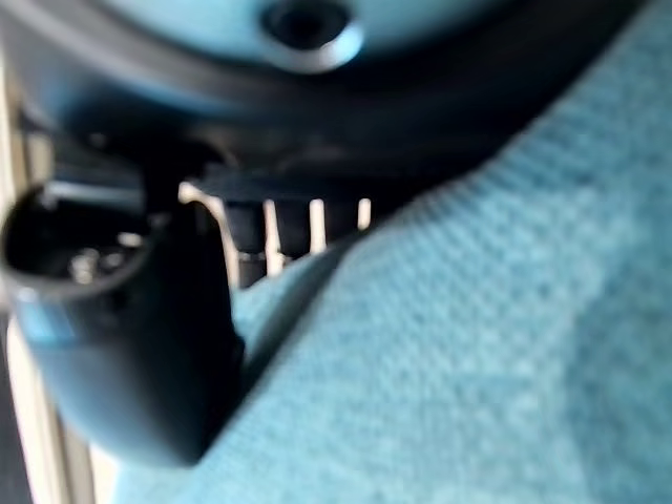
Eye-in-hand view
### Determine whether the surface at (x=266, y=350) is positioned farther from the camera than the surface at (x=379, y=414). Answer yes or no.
Yes

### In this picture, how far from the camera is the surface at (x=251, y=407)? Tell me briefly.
About 2.7 in from the camera.

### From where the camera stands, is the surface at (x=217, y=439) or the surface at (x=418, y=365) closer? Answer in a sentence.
The surface at (x=418, y=365) is closer.

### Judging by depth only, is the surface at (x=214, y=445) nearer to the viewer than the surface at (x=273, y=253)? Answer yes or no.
Yes

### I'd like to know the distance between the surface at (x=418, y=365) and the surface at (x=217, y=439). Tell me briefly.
About 2.1 in.

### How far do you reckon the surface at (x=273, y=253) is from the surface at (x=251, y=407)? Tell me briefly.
Around 3.1 in, point to point.

